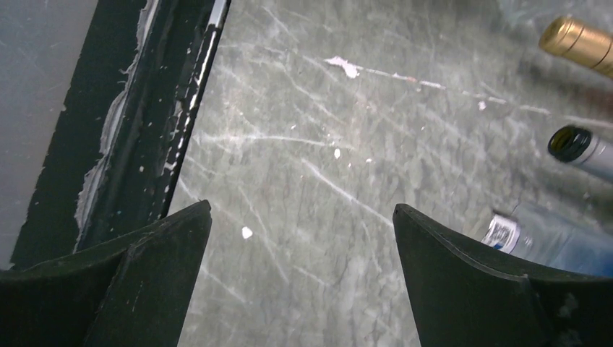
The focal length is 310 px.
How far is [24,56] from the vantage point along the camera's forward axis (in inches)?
11.45

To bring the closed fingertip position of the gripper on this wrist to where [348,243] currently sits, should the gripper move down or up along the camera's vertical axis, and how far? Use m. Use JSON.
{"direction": "down", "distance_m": 0.044}

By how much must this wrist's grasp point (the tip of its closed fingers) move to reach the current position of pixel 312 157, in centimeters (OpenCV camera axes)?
(0.6, -3.1, 13.4)

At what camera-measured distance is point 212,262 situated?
0.272m

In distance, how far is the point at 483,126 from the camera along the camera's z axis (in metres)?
0.288

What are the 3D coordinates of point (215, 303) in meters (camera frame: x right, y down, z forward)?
(-0.083, 0.112, 0.267)

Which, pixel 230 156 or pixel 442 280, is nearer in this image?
pixel 442 280

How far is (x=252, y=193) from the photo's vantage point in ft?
0.916

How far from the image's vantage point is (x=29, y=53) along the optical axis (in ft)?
0.955

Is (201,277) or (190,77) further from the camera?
(190,77)

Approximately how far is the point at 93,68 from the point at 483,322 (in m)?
0.351

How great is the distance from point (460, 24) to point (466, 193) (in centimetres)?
16.3

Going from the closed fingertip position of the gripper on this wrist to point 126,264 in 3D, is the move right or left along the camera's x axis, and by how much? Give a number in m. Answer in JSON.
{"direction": "left", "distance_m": 0.045}

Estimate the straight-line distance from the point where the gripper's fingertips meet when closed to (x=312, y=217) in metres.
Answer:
0.129

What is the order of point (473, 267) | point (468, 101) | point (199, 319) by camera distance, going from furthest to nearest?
point (468, 101) > point (199, 319) > point (473, 267)

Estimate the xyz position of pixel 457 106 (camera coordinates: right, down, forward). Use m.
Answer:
(0.135, -0.061, 0.290)

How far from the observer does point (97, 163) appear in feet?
0.909

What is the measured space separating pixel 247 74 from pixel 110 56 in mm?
129

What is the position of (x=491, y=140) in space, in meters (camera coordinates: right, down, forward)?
(0.164, -0.029, 0.286)

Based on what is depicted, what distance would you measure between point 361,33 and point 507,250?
22.2cm

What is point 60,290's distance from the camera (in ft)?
0.207

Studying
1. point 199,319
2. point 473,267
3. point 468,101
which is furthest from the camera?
point 468,101

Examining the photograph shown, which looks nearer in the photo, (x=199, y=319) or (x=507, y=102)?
(x=199, y=319)

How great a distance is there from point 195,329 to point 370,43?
0.986 feet

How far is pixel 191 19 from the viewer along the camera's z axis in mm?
298

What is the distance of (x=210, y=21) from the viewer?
0.299 m

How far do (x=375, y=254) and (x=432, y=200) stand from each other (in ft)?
0.230
